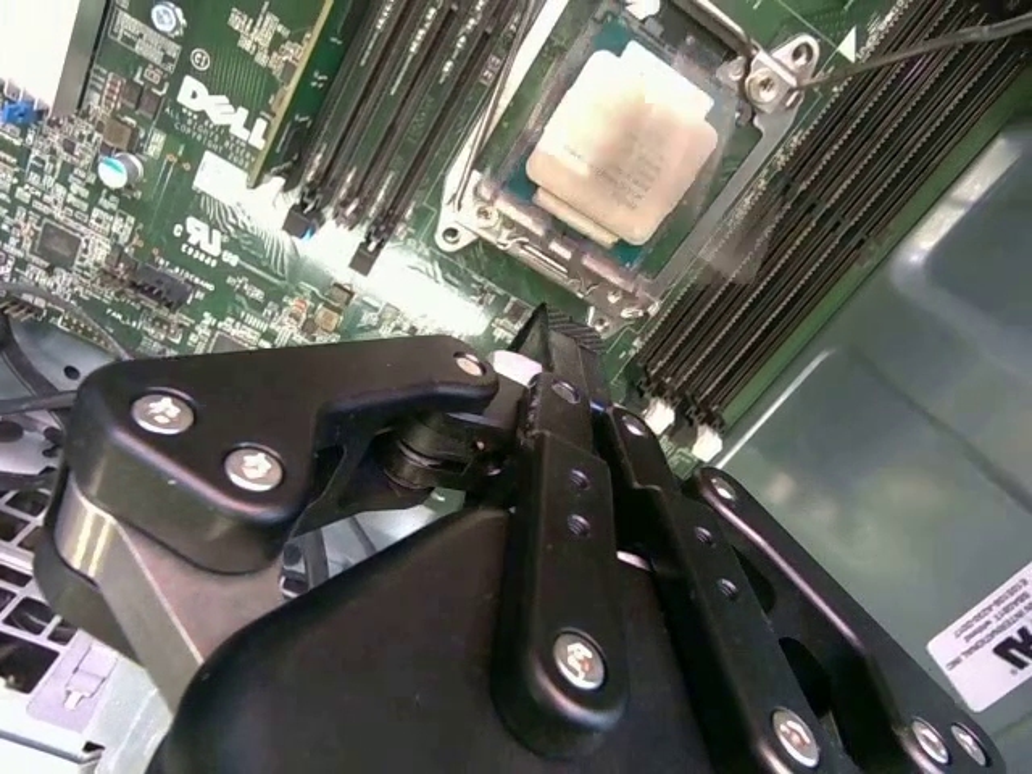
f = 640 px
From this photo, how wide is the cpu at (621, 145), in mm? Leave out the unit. 44
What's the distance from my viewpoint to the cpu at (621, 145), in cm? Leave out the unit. 17.8
